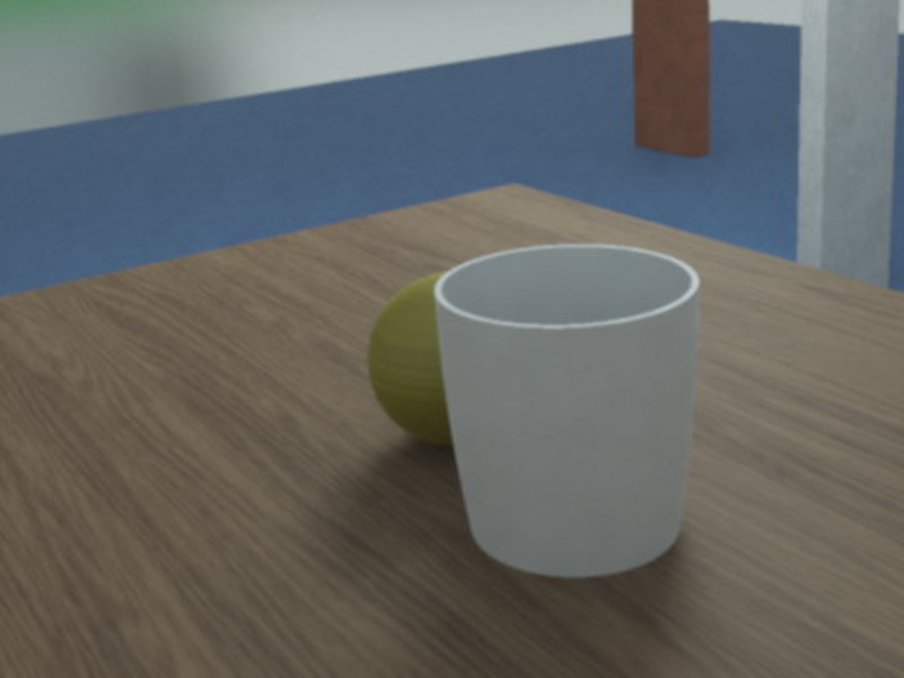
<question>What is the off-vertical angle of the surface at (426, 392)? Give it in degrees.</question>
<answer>about 0°</answer>
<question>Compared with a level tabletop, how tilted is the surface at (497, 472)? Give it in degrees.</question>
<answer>about 84°</answer>
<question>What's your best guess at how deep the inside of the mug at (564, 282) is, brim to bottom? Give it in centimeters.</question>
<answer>about 8.3cm</answer>
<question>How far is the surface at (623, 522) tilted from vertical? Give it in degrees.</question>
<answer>about 7°</answer>
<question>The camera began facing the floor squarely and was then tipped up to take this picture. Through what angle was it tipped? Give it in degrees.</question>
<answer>about 69°</answer>
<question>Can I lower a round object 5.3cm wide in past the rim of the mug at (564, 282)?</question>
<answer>yes</answer>
